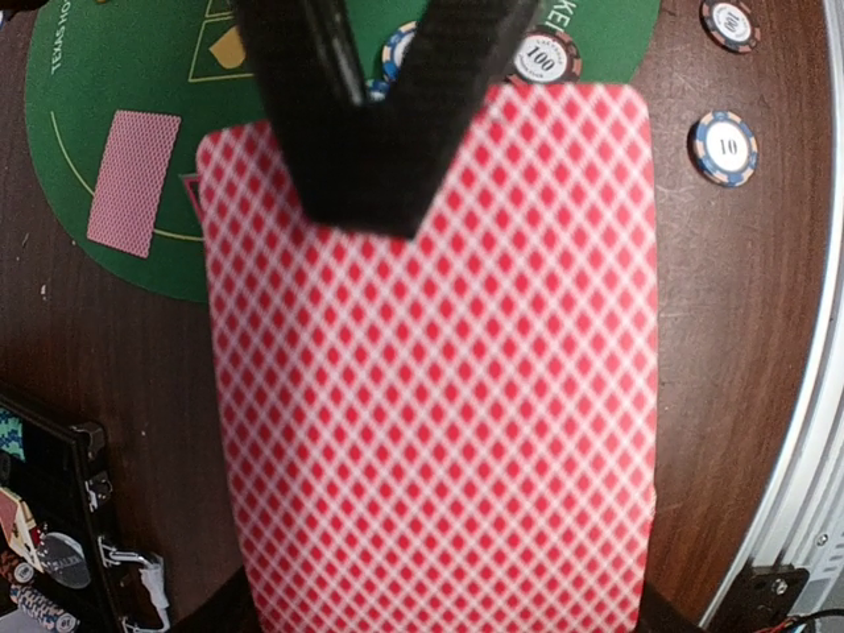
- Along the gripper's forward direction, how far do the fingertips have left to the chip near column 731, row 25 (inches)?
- Roughly 6.6 inches.
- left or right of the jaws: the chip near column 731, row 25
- Right.
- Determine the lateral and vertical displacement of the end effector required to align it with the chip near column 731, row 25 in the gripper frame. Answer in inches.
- Right 6.6 inches, then up 6.8 inches.
